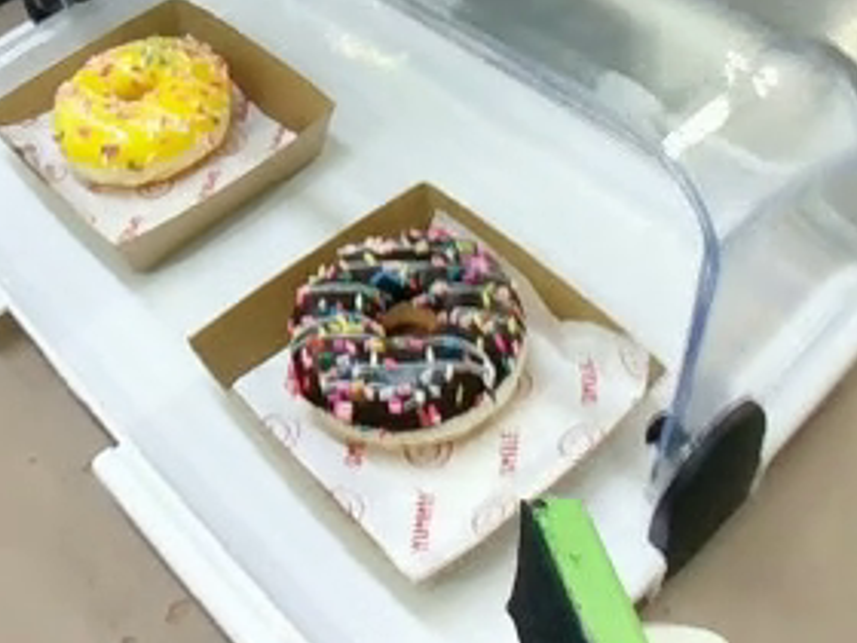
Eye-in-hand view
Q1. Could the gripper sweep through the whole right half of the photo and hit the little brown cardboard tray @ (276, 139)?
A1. no

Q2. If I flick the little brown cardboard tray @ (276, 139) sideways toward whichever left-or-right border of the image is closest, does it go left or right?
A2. left

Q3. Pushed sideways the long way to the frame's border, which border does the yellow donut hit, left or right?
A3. right

